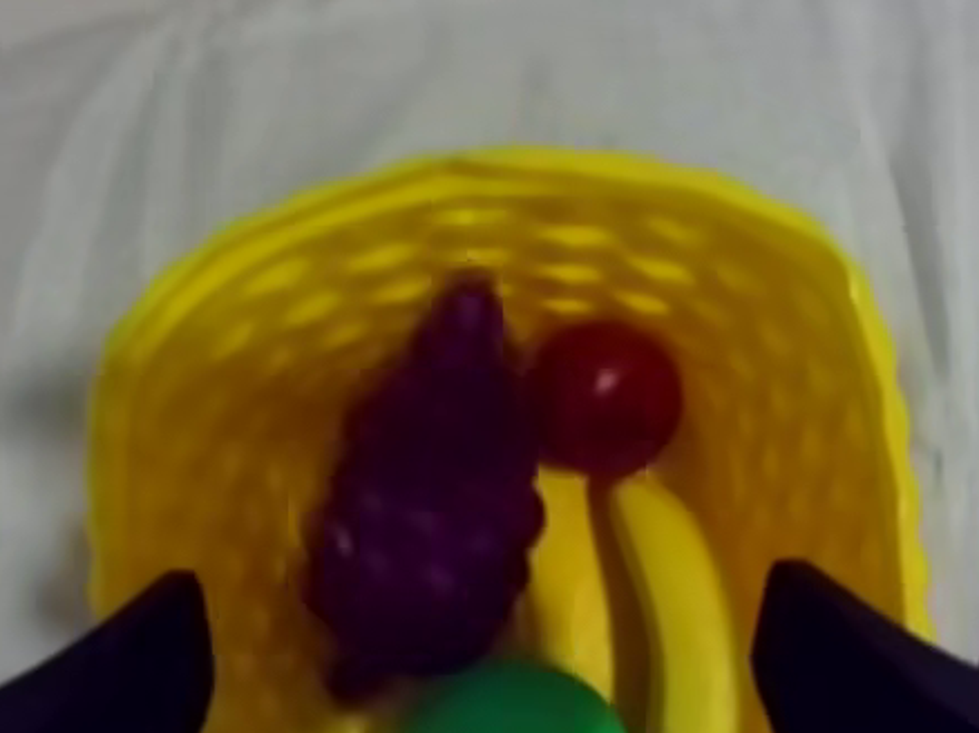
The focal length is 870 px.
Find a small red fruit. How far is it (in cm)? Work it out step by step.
Location: (606, 394)
Edges: (591, 323), (624, 473)
Size in the image = √((624 - 591)² + (473 - 323)²) = 154 px
Real size ≈ 5.0 cm
Depth = focal length × real size / size in the image = 870 × 5.0 / 154 = 28.2 cm
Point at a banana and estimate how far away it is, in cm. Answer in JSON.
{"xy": [676, 613], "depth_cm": 25.7}
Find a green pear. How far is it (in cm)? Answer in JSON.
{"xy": [510, 729], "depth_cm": 23.0}
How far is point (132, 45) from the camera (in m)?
0.35
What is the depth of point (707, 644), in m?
0.25
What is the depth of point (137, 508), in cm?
20.3
